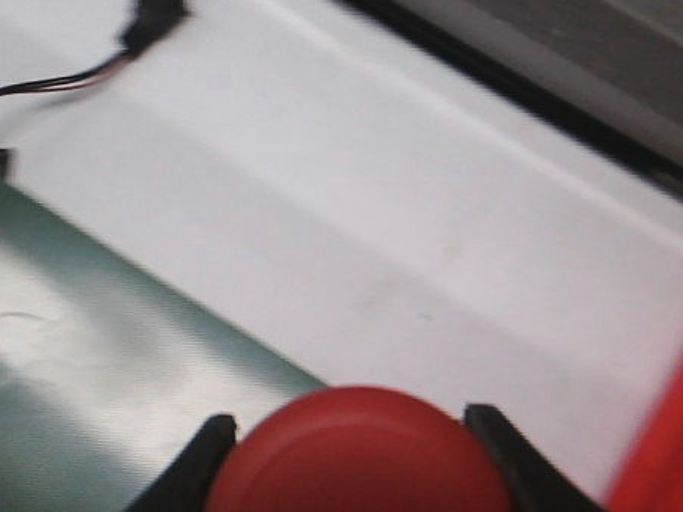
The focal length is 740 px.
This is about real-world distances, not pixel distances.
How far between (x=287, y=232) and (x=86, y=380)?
12.2cm

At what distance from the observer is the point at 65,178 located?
33.6 centimetres

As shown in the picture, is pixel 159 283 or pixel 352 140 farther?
pixel 352 140

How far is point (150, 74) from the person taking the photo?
0.36 m

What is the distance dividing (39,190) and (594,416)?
0.26 m

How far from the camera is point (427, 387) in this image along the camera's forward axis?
319 millimetres

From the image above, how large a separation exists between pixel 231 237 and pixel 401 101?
10.7cm

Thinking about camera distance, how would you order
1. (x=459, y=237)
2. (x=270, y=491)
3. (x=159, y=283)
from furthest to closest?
(x=459, y=237) → (x=159, y=283) → (x=270, y=491)

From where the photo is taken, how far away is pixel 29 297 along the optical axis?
0.25 m

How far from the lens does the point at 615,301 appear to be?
0.34m

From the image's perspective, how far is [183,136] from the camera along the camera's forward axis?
1.143ft

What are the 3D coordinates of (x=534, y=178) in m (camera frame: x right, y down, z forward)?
(0.092, -0.037, 0.354)

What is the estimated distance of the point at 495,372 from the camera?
323 mm

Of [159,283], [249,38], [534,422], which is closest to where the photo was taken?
[159,283]

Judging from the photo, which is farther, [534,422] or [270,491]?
[534,422]

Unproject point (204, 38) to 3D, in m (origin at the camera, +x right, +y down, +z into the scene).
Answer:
(-0.067, -0.106, 0.366)

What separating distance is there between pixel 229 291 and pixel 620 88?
186 mm

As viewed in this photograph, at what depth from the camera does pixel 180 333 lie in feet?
0.82

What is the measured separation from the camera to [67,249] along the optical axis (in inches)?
10.03

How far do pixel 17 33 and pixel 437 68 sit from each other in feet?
0.67

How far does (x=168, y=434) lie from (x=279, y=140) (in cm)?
16.1

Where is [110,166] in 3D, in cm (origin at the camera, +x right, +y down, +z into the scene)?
(-10.5, -4.1, 34.0)

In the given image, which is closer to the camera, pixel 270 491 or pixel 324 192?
pixel 270 491
